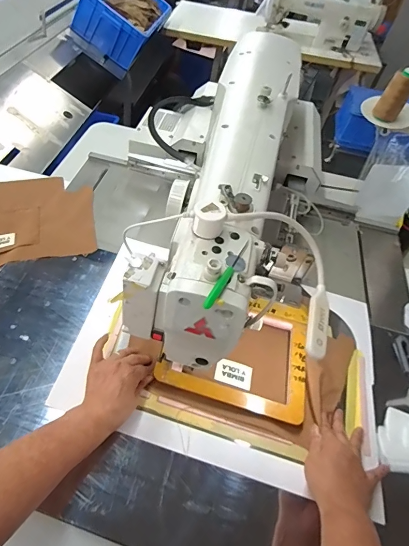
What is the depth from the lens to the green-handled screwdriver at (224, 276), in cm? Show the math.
Edge pixels: (248, 240), (204, 309)
Physical span across the line of sight ≈ 9.4 cm
Span in pixels = √((248 - 204)² + (309 - 240)²) = 82 px
Focal length ≈ 370 px
Distance = focal length · physical span / span in pixels = 370 · 9.4 / 82 = 42.4 cm
